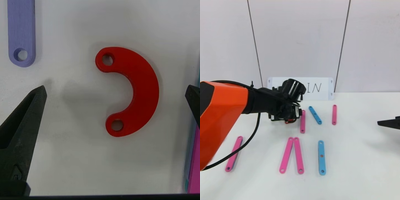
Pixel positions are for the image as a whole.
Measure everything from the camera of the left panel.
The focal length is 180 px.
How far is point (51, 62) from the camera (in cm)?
14.0
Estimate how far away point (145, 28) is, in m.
0.144
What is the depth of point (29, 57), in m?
0.134
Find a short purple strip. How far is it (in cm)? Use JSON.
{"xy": [21, 33], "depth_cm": 13.3}
